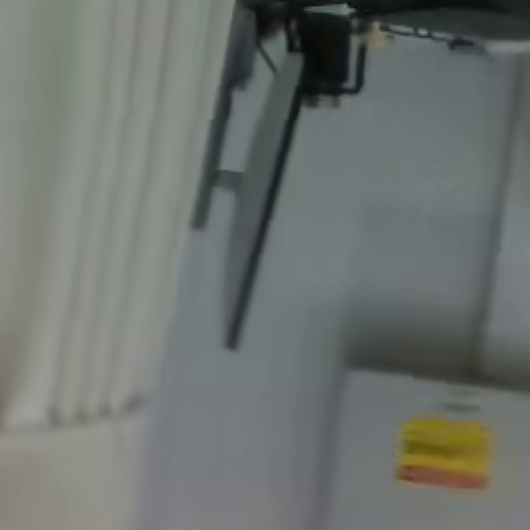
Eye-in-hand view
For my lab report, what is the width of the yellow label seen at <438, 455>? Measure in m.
0.159 m
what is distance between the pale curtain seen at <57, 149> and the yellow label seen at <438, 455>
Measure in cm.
175.1 cm
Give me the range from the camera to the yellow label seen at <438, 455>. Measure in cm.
224.6 cm
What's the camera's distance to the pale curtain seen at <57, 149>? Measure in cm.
66.5 cm
